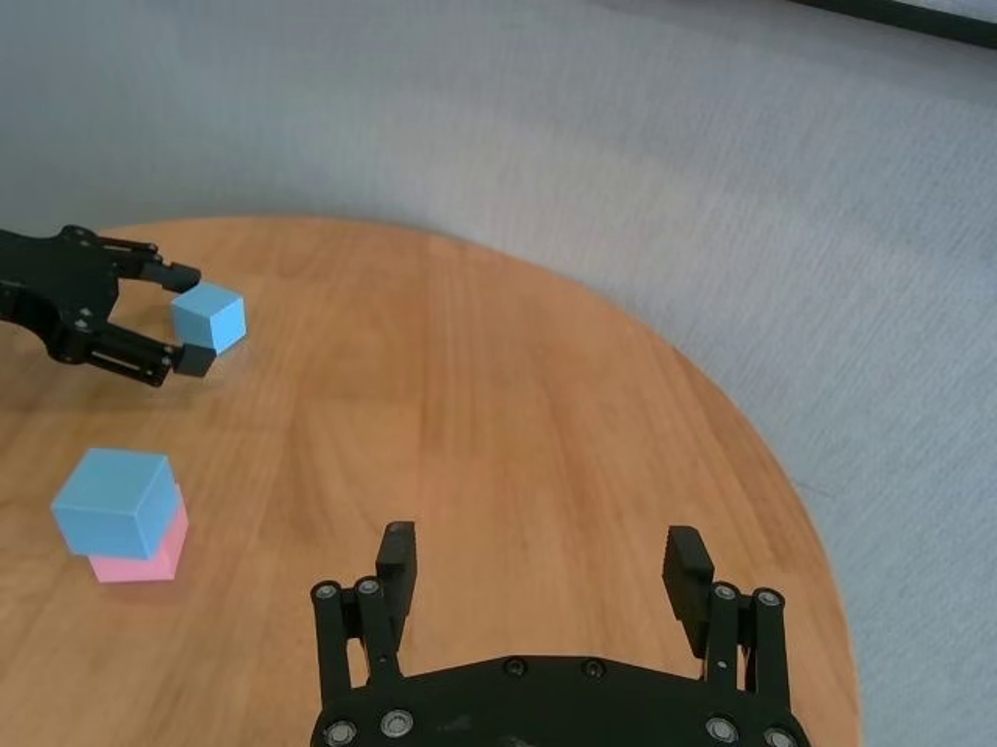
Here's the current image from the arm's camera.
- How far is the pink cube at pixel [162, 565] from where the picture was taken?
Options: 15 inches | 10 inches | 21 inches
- 10 inches
